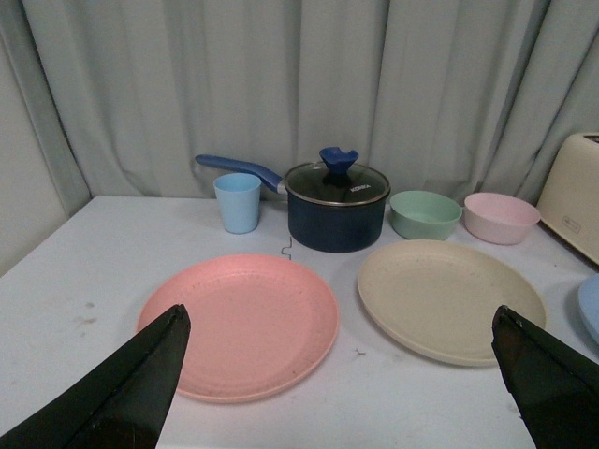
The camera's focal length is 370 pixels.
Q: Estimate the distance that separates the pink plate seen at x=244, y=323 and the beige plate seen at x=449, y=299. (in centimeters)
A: Around 26.5 centimetres, point to point.
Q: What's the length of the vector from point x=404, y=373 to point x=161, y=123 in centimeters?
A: Straight line: 52.9 centimetres.
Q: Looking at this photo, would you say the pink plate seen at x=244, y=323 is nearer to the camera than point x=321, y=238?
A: Yes
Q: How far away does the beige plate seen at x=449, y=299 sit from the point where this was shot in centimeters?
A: I'd say 48.5 centimetres.
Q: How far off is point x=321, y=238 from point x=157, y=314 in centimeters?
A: Approximately 25.7 centimetres.
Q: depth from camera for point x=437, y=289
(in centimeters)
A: About 50.1 centimetres.
